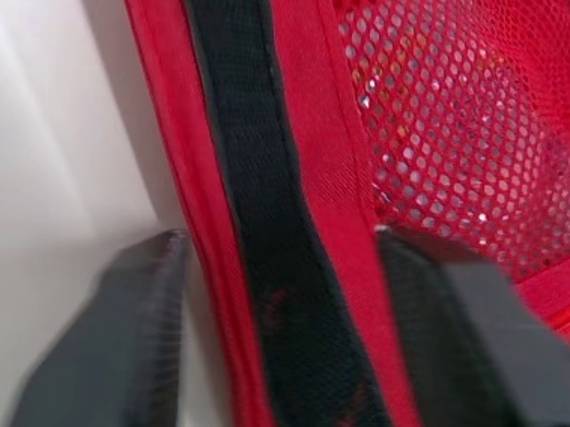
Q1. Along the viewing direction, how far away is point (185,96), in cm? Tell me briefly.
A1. Estimated at 10.2 centimeters.

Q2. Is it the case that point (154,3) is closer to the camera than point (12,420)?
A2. No.

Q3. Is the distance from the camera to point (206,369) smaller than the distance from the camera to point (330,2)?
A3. Yes.

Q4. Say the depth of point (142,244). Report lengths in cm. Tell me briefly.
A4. I'd estimate 8.7 centimeters.

